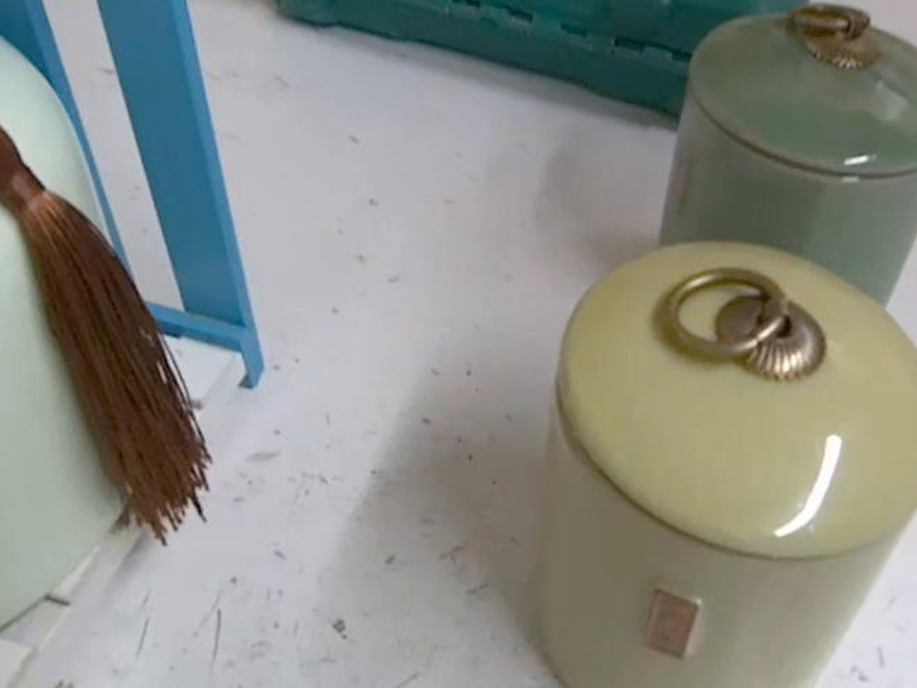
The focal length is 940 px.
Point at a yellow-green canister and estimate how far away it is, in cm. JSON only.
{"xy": [741, 475], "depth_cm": 17.0}
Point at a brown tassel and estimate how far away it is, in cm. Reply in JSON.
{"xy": [99, 341], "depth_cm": 19.3}
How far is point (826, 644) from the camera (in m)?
0.204
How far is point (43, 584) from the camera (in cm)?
21.7
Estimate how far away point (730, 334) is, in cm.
18.1
